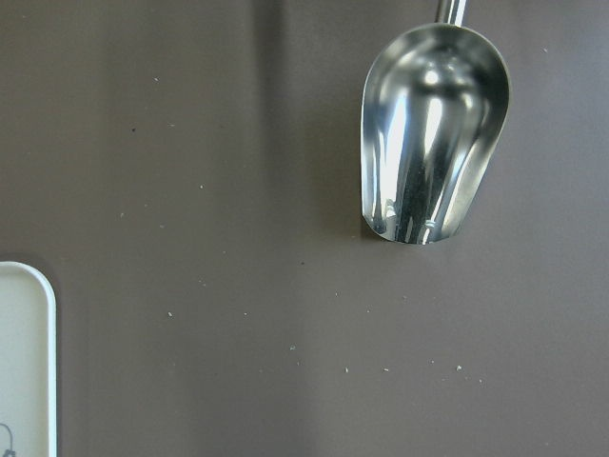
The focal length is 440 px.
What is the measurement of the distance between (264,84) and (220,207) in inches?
4.01

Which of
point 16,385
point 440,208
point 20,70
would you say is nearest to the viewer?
point 440,208

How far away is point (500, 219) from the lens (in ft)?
1.07

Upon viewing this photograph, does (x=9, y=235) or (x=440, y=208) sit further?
(x=9, y=235)

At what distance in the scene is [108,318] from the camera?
0.34m

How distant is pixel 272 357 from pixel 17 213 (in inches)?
9.02

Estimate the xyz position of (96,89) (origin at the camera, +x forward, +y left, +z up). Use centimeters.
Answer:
(35.0, 16.6, 11.0)

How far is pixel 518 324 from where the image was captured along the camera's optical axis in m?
0.32

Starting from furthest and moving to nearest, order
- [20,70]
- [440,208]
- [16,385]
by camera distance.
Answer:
[20,70]
[16,385]
[440,208]

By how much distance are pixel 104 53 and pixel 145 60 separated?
3.4 cm

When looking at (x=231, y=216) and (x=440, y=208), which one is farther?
(x=231, y=216)

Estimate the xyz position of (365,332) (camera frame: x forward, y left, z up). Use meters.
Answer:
(0.325, -0.044, -0.078)

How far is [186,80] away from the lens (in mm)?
347

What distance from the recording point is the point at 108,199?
342mm

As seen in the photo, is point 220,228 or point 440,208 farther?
point 220,228

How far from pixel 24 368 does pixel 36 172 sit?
151mm

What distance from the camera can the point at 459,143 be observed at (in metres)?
0.30

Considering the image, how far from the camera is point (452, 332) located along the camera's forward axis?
0.32 meters

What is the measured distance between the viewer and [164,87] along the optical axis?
347mm

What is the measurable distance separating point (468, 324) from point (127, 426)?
0.26 meters

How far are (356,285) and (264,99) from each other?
160mm

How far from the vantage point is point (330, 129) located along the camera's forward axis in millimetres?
338

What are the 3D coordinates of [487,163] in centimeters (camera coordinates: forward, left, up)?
(30.4, -12.6, 4.4)
